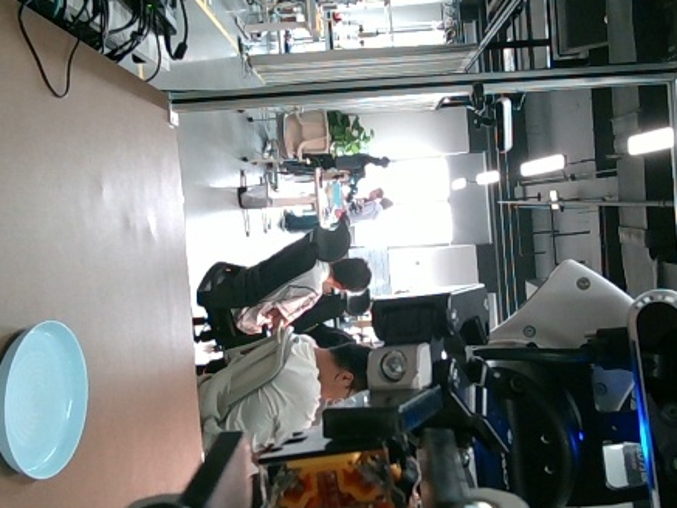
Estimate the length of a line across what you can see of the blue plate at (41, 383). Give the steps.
Real size ≈ 17.9 cm
Edge pixels: (40, 324), (40, 479)
Apparent size = 479 - 324 = 155 px
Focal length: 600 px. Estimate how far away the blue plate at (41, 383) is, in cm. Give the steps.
Depth = focal length · real size / apparent size = 600 · 17.9 / 155 = 69.3 cm
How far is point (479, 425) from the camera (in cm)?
32.5
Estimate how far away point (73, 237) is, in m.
0.86
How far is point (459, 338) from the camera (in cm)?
34.7
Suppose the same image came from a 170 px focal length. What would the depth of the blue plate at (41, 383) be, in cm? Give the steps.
Depth = focal length · real size / apparent size = 170 · 17.9 / 155 = 19.6 cm
